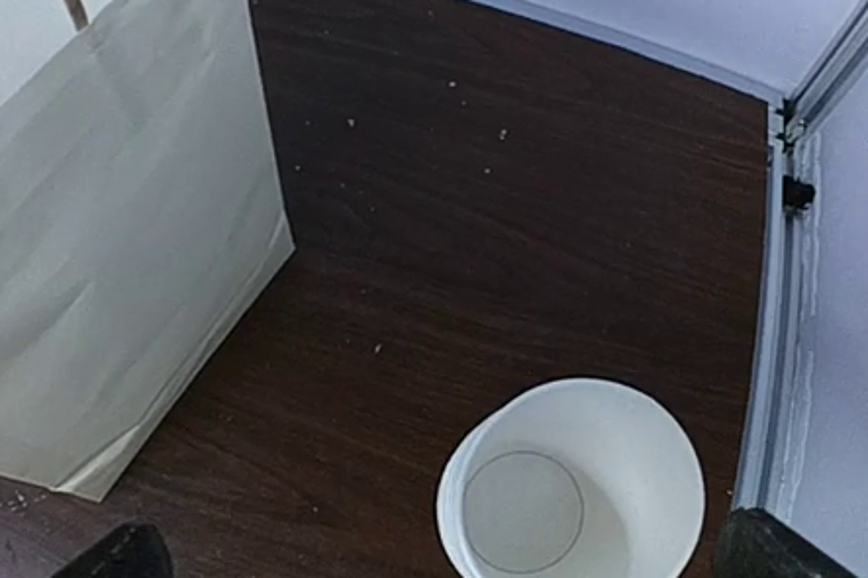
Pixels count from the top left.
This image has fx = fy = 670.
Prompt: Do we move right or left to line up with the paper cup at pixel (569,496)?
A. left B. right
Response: B. right

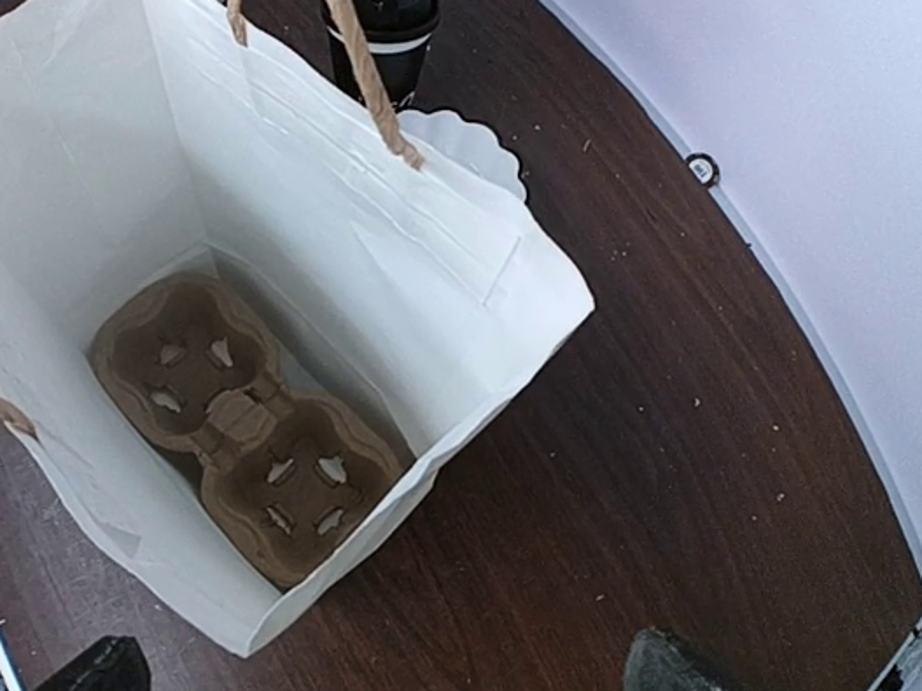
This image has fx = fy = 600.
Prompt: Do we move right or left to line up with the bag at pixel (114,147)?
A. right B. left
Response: B. left

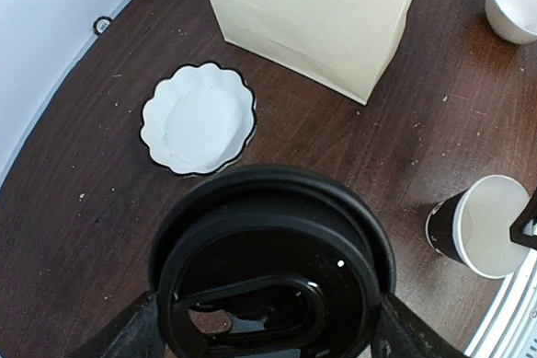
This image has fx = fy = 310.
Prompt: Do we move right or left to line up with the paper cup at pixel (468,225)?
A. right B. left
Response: A. right

